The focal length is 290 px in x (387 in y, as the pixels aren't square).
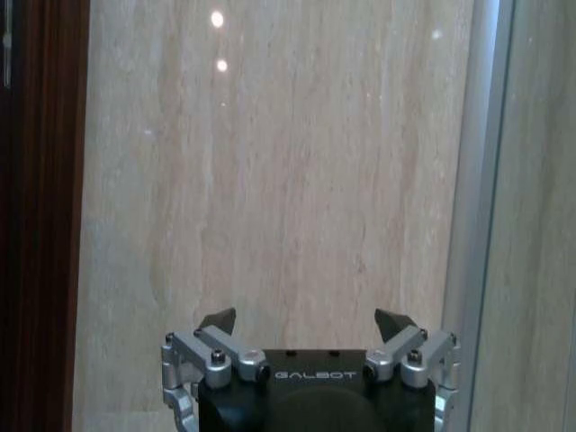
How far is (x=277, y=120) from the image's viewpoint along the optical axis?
383 mm

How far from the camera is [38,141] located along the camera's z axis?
1.016ft

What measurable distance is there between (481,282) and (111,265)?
0.496 meters

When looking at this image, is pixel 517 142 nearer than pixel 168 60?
No

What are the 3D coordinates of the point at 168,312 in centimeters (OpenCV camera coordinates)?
(-15.5, 8.8, 36.6)

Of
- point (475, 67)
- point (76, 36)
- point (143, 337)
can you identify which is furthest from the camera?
point (475, 67)

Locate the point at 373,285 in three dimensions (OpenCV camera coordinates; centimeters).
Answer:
(12.0, 7.2, 42.7)

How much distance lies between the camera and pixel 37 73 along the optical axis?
0.308 m

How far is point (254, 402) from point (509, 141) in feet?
1.625

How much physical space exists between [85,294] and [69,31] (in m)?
0.222

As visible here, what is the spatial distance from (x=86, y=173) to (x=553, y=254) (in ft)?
2.294

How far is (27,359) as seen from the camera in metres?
0.317

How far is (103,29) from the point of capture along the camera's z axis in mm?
335

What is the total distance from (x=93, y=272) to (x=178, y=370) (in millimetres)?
270

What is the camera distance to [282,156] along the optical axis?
38.7 centimetres

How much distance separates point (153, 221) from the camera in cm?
35.7

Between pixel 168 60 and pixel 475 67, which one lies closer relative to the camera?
pixel 168 60

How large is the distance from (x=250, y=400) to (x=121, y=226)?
0.305 meters

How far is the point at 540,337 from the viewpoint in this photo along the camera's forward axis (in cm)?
48.5

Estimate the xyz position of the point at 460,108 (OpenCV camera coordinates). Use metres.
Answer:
(0.258, -0.128, 0.443)

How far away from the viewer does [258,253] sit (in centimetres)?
38.7

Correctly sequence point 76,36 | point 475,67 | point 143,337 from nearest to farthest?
point 76,36
point 143,337
point 475,67

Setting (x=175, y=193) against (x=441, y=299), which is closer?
(x=175, y=193)
